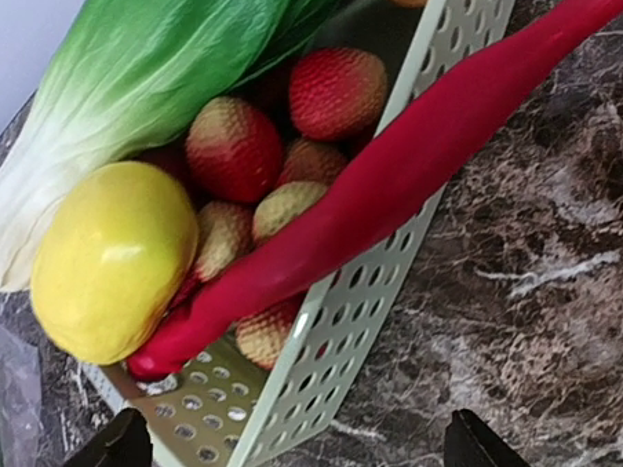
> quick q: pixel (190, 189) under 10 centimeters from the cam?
no
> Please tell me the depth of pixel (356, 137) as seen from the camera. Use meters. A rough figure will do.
0.18
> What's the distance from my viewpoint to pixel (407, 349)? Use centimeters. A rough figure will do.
21
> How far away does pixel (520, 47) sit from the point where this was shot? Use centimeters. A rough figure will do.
10
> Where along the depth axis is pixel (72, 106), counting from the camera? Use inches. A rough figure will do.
6
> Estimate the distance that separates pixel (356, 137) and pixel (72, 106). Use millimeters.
110
